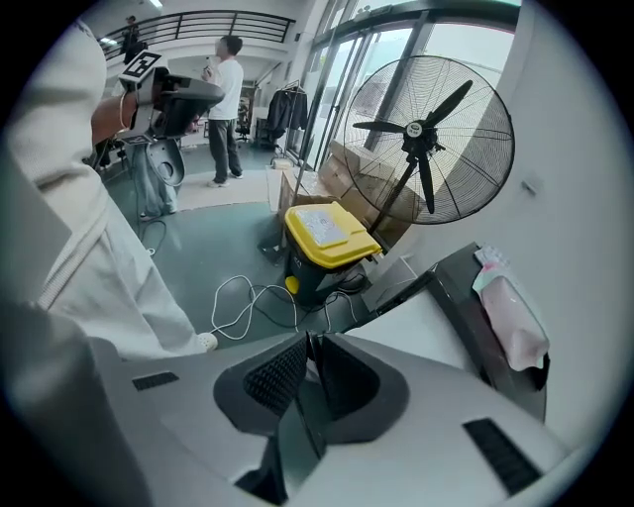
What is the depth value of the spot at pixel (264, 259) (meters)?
Maybe 1.157 metres.
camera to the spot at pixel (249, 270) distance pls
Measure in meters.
Its depth is about 1.050 metres.
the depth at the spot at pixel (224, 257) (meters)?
Roughly 1.063 metres.
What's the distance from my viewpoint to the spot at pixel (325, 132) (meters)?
Maybe 1.923 metres.
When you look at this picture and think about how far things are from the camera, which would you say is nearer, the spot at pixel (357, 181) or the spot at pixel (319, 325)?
The spot at pixel (357, 181) is nearer the lens.
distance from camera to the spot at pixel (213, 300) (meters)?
About 0.832 metres from the camera.
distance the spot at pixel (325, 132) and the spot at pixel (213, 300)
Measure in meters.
roughly 2.592 metres
